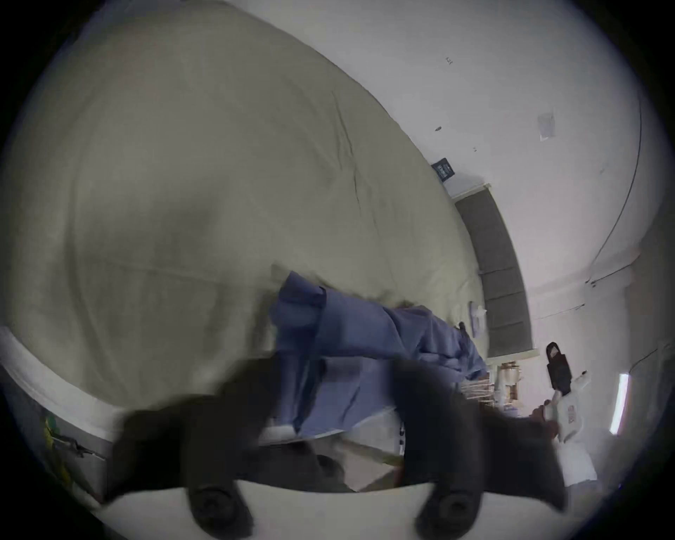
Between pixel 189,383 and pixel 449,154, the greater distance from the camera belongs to pixel 449,154.
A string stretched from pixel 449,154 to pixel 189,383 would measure 150cm.
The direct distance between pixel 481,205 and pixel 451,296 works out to 103cm.
